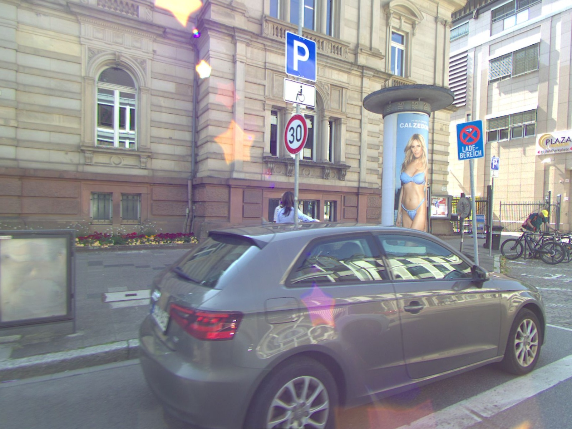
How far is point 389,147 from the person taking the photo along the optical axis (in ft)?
30.8

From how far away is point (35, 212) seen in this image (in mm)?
9982

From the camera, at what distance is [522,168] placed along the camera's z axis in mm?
25192

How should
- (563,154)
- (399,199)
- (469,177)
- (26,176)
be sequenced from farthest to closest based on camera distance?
(469,177) > (563,154) > (26,176) > (399,199)

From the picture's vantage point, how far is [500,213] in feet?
86.8

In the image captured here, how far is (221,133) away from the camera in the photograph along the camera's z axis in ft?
37.3

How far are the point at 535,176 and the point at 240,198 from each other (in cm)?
2287

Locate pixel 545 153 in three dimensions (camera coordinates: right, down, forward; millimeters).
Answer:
(17771, -3968, 23882)

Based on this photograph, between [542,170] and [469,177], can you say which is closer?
[542,170]

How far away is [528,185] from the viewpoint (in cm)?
2484

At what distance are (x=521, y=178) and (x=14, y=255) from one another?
29408mm

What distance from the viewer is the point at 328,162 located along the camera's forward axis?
42.5ft

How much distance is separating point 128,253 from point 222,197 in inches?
129

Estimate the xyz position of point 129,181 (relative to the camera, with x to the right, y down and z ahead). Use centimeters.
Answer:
(-492, -100, 1112)

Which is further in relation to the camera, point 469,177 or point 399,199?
point 469,177

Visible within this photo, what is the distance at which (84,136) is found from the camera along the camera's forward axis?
10.5 meters

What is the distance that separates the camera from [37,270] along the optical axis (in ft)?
12.5

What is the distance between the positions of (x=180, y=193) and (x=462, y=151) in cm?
884

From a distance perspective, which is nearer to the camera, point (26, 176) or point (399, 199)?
point (399, 199)

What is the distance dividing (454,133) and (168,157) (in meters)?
8.85

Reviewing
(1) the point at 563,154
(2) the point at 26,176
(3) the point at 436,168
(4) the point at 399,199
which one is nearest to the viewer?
(4) the point at 399,199

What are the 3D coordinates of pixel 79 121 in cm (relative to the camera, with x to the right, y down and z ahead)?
(-608, -263, 1046)

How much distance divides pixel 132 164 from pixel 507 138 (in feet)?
86.3
